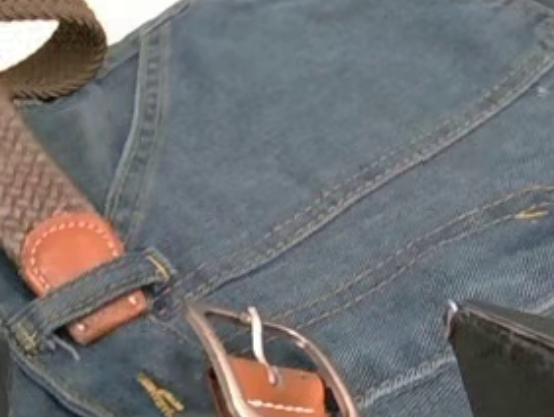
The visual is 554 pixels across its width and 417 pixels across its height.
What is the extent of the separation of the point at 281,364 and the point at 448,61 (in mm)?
171

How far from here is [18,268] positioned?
0.217 m

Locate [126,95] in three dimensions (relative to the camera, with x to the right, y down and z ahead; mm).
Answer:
(-62, -46, 314)

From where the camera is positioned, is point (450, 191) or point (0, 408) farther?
point (450, 191)

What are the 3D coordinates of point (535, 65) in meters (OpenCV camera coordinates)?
(0.096, -0.052, 0.311)

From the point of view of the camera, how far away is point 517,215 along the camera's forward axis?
25.2 cm

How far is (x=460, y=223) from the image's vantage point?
0.250 metres

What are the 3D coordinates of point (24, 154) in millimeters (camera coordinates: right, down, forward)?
(-77, -17, 229)

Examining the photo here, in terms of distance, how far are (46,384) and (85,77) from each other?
155mm

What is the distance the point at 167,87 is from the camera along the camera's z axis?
320mm

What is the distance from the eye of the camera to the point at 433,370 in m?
0.204

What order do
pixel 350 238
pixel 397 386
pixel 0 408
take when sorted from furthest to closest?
pixel 350 238 → pixel 397 386 → pixel 0 408

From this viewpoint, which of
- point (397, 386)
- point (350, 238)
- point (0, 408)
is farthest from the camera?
point (350, 238)

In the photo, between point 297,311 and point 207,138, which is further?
point 207,138

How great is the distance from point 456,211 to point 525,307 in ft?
0.151

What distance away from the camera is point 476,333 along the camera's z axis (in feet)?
0.325

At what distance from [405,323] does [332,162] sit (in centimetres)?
8.2

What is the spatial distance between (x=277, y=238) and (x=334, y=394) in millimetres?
79

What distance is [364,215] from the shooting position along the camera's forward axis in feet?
0.847

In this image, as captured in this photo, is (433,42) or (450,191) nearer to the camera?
(450,191)

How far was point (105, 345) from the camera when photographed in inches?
8.16

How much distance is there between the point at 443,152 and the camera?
281 mm

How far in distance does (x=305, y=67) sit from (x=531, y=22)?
0.089 m
